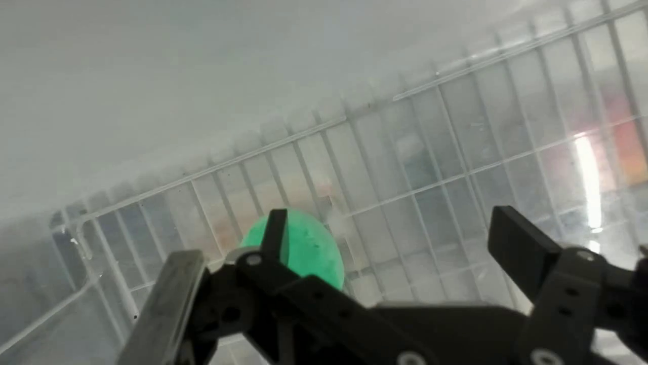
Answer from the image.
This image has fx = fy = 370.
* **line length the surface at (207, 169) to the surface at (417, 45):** 161 millimetres.
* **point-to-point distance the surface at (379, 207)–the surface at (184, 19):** 179 millimetres.
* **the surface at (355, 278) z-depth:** 260 millimetres.
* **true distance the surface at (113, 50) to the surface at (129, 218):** 117 millimetres.
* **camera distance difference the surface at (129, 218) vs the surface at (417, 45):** 37 millimetres.
